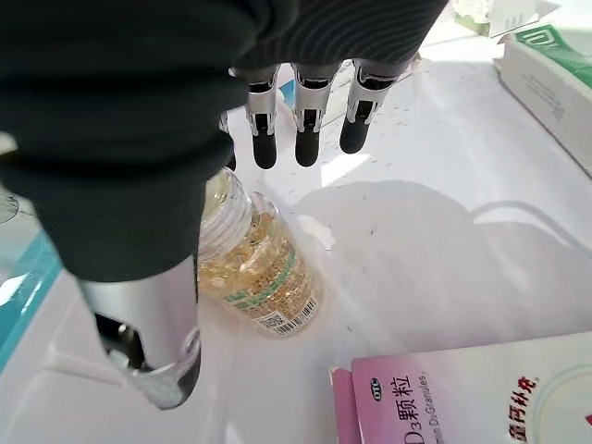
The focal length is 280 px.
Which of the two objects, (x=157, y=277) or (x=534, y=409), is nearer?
(x=157, y=277)

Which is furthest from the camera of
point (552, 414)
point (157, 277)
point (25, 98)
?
point (552, 414)

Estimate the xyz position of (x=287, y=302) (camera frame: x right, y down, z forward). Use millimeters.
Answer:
(-2, 38, 137)

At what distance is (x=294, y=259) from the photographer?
13.6cm

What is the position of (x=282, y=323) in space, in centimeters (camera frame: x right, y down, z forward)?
(-0.4, 5.0, 14.4)

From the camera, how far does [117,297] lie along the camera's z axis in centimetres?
5.8

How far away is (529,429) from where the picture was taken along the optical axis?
0.082 metres

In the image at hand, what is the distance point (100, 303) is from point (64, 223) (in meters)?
0.020

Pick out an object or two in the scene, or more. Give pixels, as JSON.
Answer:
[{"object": "pink box", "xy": [462, 399]}, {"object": "capsule bottle", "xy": [254, 263]}]

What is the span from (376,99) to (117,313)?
0.421 feet

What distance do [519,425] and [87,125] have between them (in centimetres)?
12.9

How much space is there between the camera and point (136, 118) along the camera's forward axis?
4.3cm

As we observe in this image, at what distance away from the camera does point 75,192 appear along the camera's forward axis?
4.5 cm

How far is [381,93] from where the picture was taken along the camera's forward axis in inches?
5.03

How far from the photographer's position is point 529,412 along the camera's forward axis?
0.277 ft

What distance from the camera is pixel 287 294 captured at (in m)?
0.136

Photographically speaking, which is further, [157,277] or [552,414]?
[552,414]
